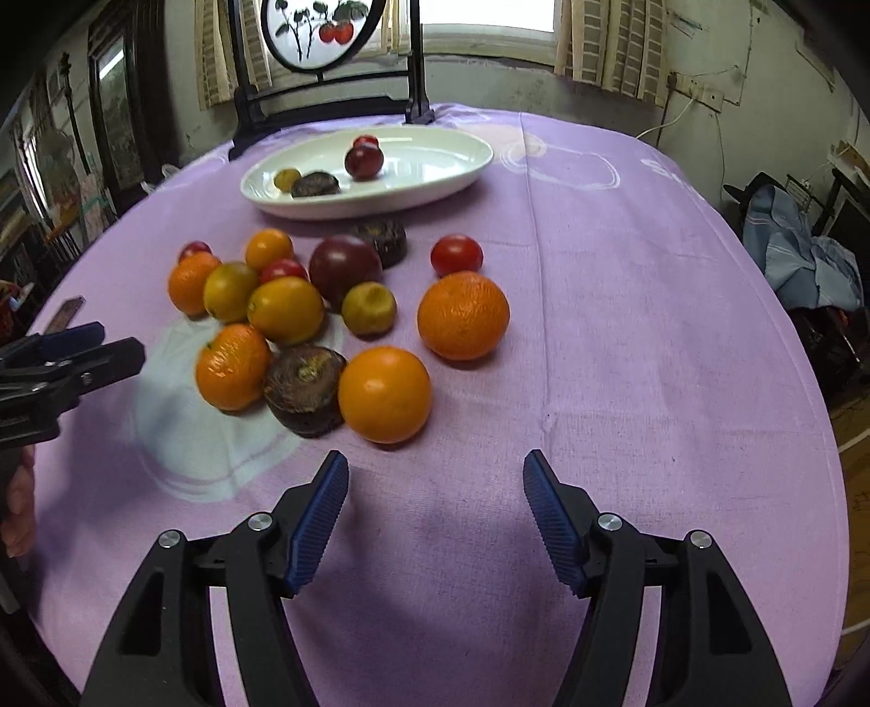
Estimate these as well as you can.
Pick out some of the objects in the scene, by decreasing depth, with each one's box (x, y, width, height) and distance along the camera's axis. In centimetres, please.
black framed stand: [229, 0, 205, 160], 45.1 cm
white oval plate: [240, 126, 253, 95], 30.9 cm
red cherry tomato: [345, 143, 39, 38], 26.8 cm
orange fruit: [245, 228, 49, 43], 19.0 cm
red cherry tomato: [431, 234, 52, 43], 18.7 cm
red cherry tomato: [260, 258, 48, 26], 18.0 cm
orange fruit: [167, 252, 54, 65], 17.1 cm
orange fruit: [203, 262, 56, 62], 16.4 cm
orange fruit: [247, 277, 78, 68], 15.2 cm
orange fruit: [417, 271, 93, 90], 14.4 cm
orange fruit: [195, 324, 77, 88], 13.1 cm
orange fruit: [338, 346, 94, 98], 11.9 cm

